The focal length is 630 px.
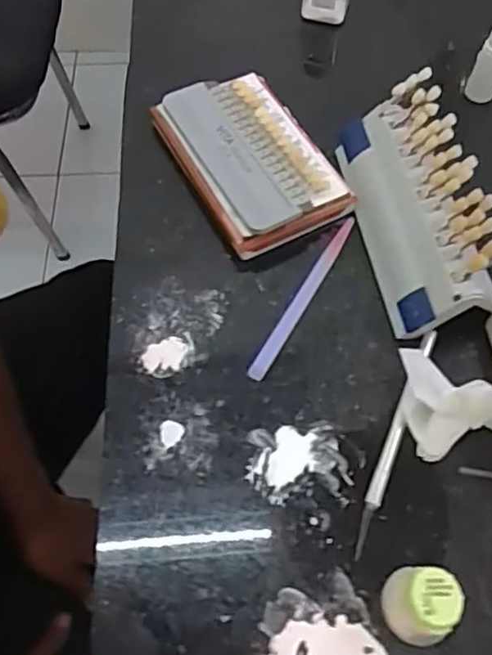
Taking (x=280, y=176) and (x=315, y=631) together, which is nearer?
(x=315, y=631)

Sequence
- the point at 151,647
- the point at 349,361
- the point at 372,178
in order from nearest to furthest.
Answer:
the point at 151,647 < the point at 349,361 < the point at 372,178

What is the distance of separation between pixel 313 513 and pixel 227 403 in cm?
7.8

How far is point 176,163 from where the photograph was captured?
0.470 metres

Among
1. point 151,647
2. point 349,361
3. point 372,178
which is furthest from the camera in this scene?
point 372,178

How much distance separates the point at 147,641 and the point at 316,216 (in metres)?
0.266

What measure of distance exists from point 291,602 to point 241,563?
31mm

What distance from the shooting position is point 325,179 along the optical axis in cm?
42.9

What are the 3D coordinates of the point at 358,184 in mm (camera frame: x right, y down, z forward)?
(83, -106, 450)

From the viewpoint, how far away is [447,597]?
0.300 m

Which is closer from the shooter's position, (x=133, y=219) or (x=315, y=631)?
(x=315, y=631)

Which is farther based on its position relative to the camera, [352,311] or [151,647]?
[352,311]

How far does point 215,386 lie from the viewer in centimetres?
38.9

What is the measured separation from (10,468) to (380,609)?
345 millimetres

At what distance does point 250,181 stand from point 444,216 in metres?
0.134

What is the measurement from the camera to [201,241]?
1.454 feet

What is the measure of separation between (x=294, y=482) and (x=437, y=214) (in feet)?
0.618

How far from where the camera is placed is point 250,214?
0.416 meters

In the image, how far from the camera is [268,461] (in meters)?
0.369

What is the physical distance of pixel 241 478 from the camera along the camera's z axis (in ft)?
1.201

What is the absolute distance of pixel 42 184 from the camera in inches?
57.36

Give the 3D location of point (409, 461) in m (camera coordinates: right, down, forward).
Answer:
(0.093, 0.074, 0.367)

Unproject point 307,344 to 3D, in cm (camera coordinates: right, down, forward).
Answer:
(3.9, 1.0, 40.4)
